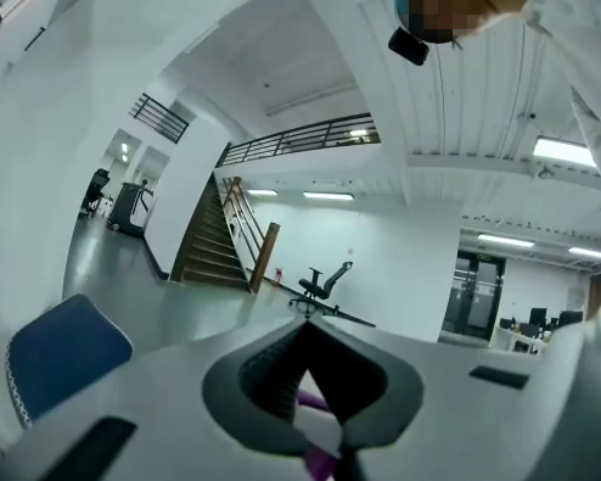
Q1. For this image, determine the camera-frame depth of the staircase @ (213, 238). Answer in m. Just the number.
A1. 3.195

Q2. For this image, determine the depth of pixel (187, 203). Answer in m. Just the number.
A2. 2.132

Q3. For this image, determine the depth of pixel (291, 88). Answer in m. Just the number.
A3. 4.631

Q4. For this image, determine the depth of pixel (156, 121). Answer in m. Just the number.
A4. 3.943

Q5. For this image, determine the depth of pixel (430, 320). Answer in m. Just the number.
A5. 2.374

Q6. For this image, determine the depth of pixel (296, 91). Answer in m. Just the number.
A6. 4.734

